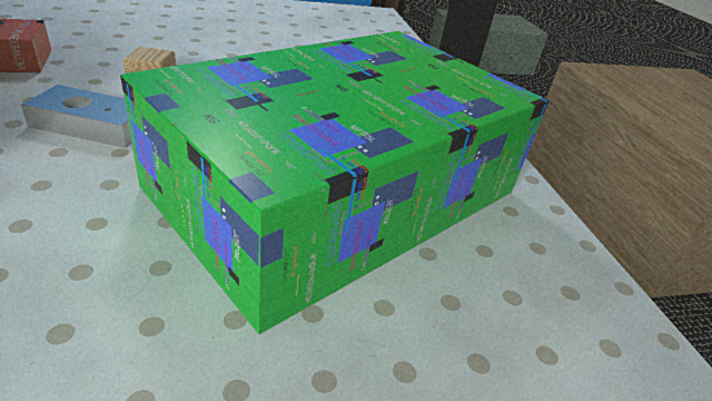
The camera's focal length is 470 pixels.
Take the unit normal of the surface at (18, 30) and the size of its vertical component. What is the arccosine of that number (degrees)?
roughly 0°
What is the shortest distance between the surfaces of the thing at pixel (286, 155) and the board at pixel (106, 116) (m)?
roughly 0.044 m
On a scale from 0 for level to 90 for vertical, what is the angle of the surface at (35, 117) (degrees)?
roughly 90°
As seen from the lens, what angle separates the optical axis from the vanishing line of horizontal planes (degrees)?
roughly 37°
